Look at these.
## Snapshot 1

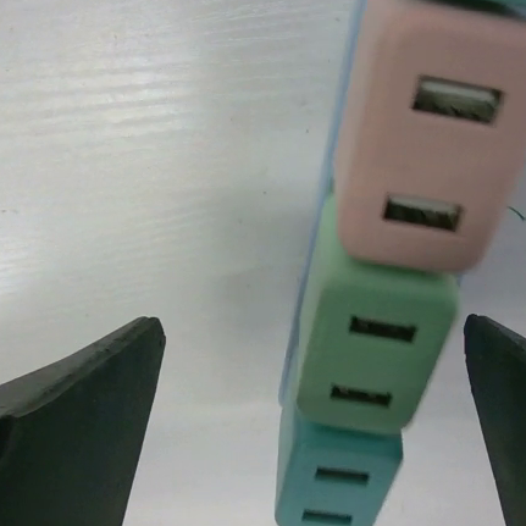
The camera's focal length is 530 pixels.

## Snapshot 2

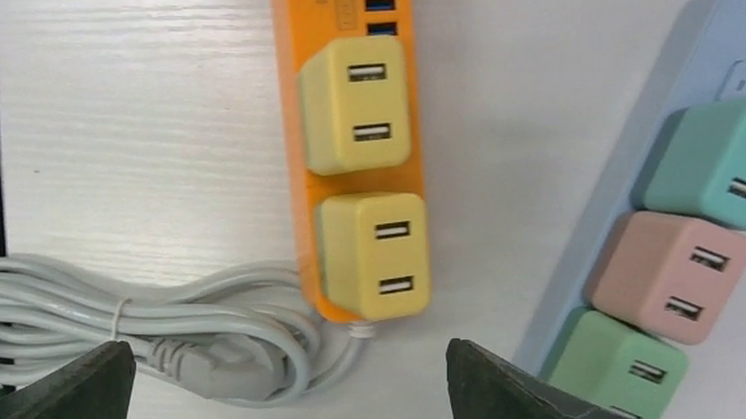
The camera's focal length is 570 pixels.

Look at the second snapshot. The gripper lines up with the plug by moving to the right.
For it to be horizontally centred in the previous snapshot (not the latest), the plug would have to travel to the left.
